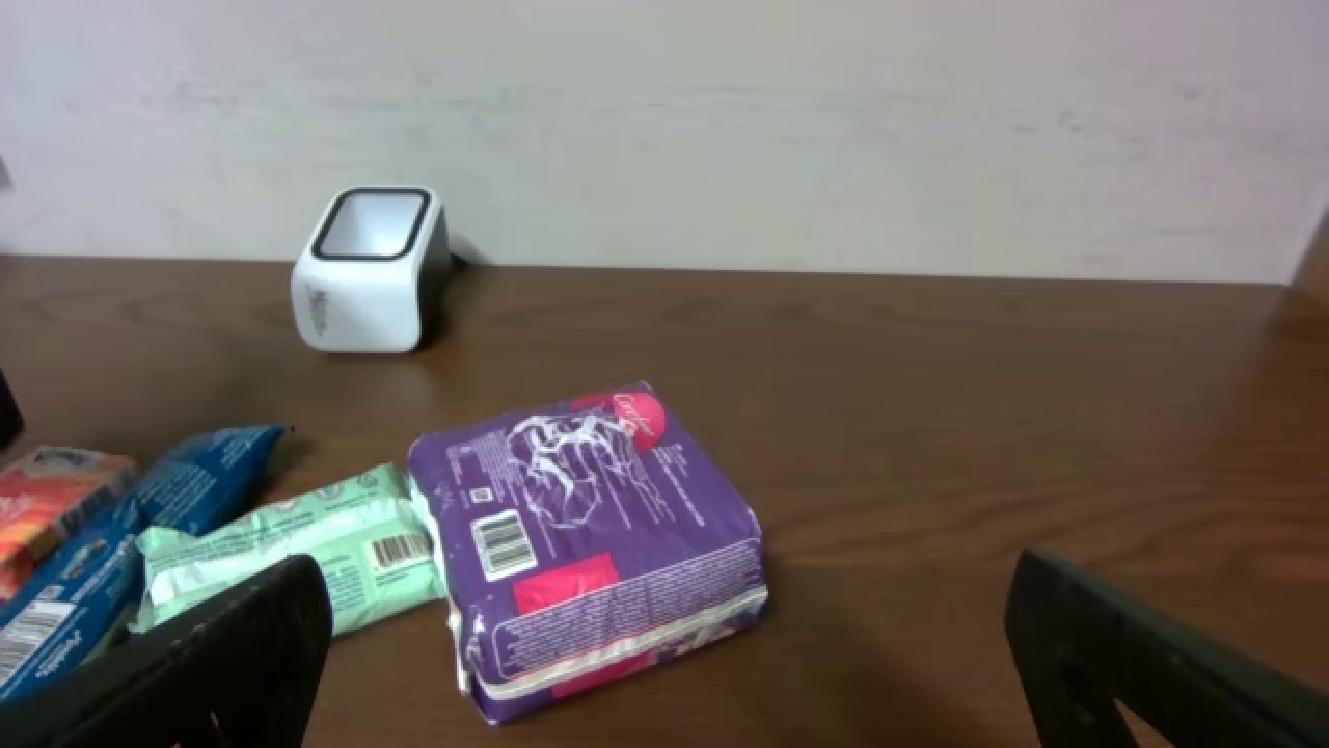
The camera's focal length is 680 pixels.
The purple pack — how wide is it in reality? 11.6 centimeters
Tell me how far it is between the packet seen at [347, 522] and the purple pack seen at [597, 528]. 11.6 centimeters
